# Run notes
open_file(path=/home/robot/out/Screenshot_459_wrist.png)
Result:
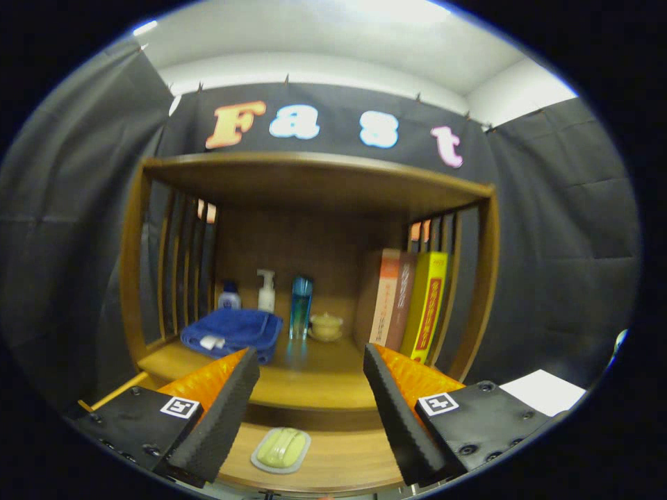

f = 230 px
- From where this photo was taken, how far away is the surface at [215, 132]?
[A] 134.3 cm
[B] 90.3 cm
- [B]
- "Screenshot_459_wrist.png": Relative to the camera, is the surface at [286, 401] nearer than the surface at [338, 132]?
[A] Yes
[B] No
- [A]
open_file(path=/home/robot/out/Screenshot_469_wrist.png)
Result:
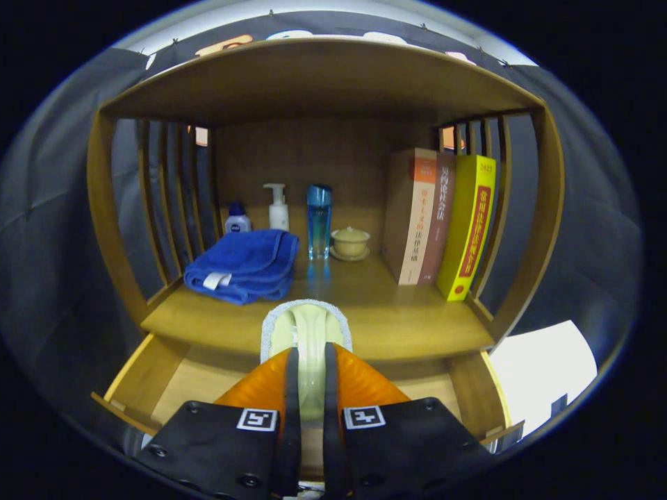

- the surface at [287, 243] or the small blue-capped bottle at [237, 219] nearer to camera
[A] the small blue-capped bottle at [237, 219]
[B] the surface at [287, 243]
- [B]
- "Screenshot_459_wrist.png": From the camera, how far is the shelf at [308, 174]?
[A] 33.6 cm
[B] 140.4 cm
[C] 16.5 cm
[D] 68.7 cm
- [A]
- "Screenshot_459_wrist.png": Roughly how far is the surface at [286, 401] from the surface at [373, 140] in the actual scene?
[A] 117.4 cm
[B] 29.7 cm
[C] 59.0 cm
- [A]
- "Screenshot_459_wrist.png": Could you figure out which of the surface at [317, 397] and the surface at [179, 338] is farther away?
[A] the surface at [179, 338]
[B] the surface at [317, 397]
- [A]
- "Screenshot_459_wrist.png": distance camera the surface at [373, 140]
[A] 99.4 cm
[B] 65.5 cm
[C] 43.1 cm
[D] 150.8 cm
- [A]
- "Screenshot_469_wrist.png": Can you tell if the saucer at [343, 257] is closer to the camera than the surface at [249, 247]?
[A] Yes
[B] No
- [B]
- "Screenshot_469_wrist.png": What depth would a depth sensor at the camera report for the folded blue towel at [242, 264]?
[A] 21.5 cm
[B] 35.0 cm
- [B]
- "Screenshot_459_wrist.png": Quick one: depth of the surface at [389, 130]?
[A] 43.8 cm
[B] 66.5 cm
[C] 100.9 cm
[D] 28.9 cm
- [C]
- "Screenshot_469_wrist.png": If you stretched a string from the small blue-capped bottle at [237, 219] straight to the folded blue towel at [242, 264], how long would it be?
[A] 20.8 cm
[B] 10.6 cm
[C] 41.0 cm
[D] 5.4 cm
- [A]
